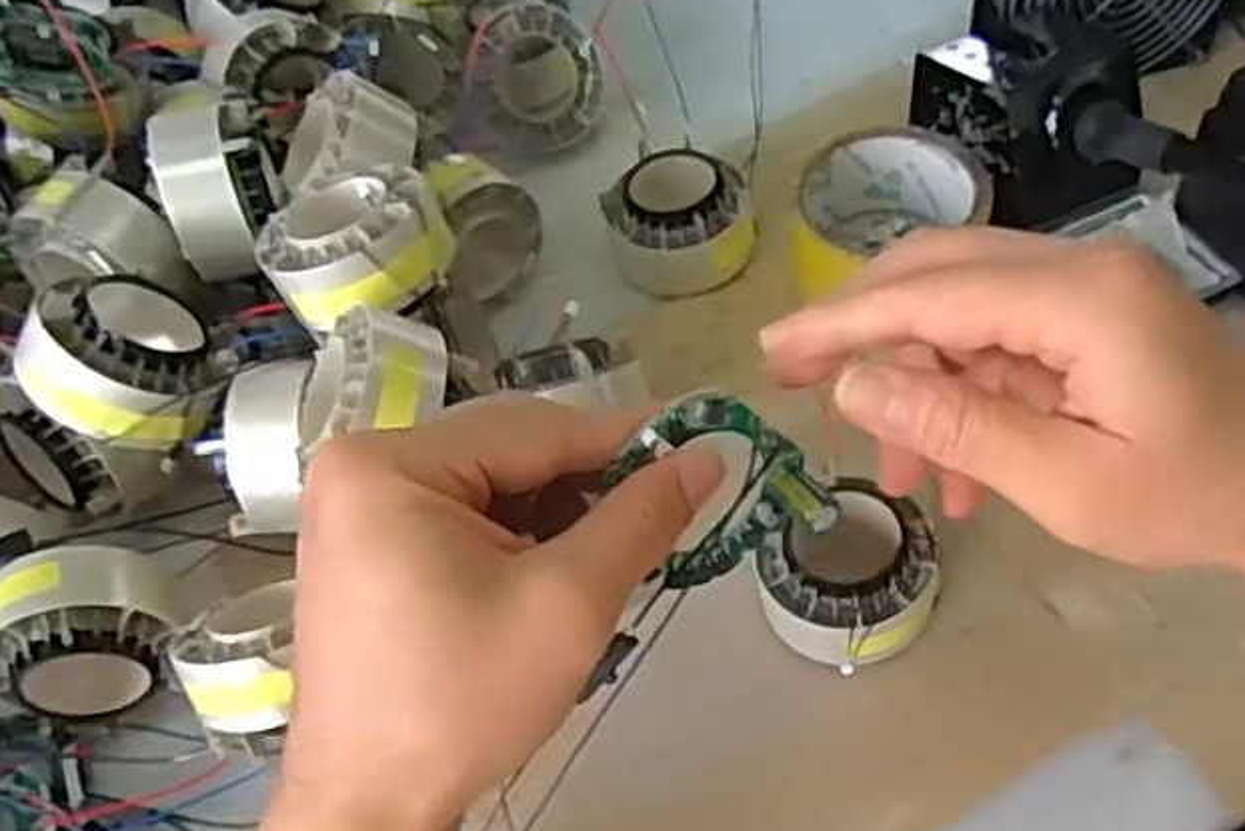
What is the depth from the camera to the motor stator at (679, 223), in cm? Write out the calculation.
Edges: (606, 223), (756, 223)
Actual size parallel to the image plane ≈ 6.9 cm
Apparent size = 756 - 606 = 150 px
Focal length ≈ 1110 px
Depth = focal length × actual size / apparent size = 1110 × 6.9 / 150 = 51.1 cm
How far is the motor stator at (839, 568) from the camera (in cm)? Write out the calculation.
Edges: (844, 476), (844, 673)
Actual size parallel to the image plane ≈ 7.2 cm
Apparent size = 673 - 476 = 197 px
Depth = focal length × actual size / apparent size = 1110 × 7.2 / 197 = 40.6 cm
